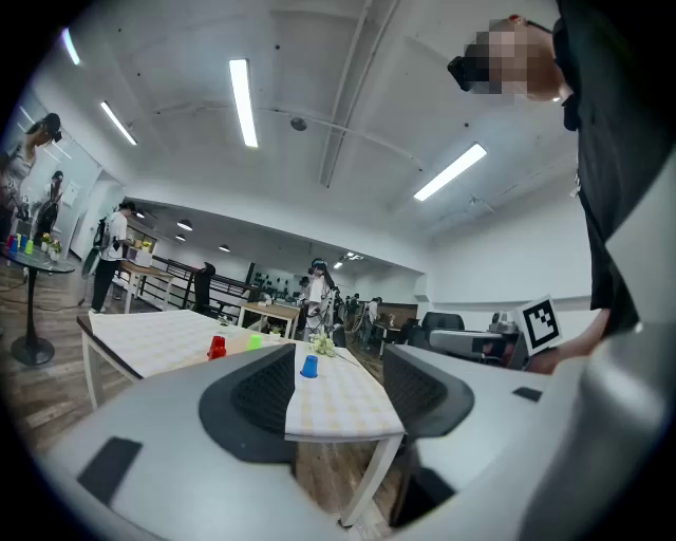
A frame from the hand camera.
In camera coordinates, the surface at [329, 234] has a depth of 3.13 m.
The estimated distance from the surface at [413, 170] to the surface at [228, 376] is 3.28 m.
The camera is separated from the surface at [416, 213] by 3.39 m.
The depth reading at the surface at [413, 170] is 2.42 m.
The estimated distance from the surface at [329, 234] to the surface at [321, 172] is 1.26 m.
